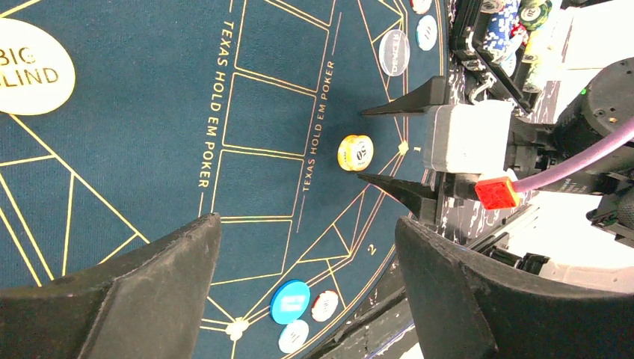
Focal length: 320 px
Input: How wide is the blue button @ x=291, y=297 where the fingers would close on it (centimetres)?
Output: 5.1cm
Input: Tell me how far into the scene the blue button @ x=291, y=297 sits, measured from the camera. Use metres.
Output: 0.352m
